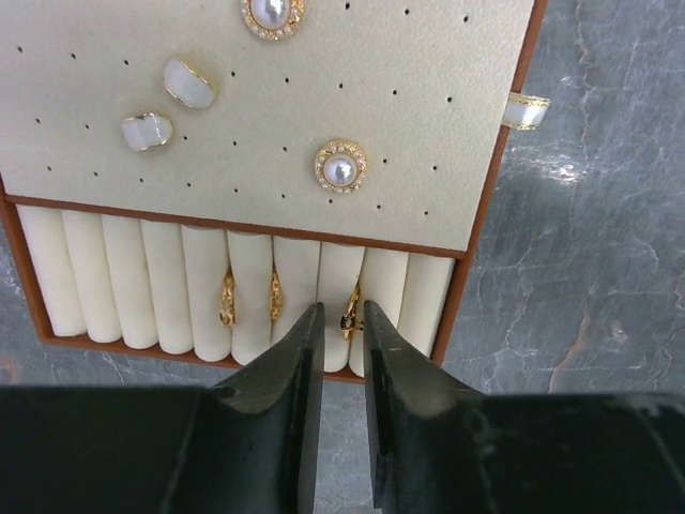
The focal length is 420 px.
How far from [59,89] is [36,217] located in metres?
0.05

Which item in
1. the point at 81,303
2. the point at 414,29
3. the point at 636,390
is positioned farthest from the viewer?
the point at 636,390

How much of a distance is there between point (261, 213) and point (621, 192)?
0.400ft

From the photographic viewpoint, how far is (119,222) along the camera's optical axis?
13.9 centimetres

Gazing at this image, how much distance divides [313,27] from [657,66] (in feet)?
0.34

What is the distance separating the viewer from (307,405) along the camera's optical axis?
0.289 feet

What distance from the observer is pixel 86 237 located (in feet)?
0.47

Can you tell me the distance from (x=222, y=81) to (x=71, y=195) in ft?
0.21

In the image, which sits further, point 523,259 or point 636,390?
point 636,390

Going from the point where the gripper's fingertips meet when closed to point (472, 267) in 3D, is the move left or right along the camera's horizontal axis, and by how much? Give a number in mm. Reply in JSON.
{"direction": "right", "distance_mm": 49}

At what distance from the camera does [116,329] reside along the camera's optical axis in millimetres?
162

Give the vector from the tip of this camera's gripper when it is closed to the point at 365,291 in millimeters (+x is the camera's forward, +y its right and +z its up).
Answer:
(-4, 7, 7)

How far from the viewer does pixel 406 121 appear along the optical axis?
0.371 feet

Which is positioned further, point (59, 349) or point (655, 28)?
point (59, 349)

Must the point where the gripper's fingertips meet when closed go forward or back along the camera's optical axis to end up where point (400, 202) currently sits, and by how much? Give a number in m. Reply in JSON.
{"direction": "back", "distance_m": 0.024}

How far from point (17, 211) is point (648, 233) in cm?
21.8

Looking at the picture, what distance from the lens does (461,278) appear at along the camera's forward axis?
0.456 ft

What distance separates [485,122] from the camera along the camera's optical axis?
0.366 ft

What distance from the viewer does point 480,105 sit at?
109 mm

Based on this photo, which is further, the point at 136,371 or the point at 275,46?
the point at 136,371

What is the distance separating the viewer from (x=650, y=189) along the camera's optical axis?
142mm

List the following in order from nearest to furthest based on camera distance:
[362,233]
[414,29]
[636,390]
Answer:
[414,29] → [362,233] → [636,390]

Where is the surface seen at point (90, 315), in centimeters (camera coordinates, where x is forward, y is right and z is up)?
(15.8, -9.8, -2.2)

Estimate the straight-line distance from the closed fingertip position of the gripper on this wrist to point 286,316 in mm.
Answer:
21

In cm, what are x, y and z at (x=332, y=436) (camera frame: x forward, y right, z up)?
(21.5, -0.8, -9.1)

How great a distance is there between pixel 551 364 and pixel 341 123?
0.461ft

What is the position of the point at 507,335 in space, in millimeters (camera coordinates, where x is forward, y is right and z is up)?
(177, 67, -33)
